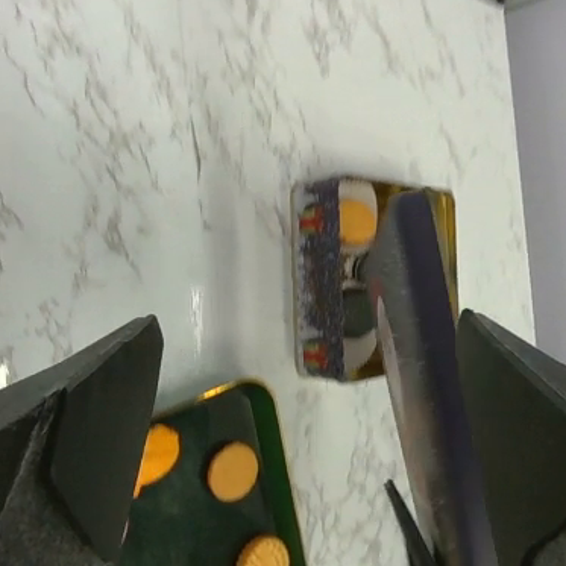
Horizontal alignment with the orange cookie located at (x=264, y=557) requires moving which way, left or right?

For alignment with the orange cookie located at (x=264, y=557), the direction of travel is left.

How far must the end effector move forward until its tips are level with the orange cookie located at (x=264, y=557)? In cm, please.

For the fingertips to be even with the orange cookie located at (x=264, y=557), the arm must advance 3.0 cm.

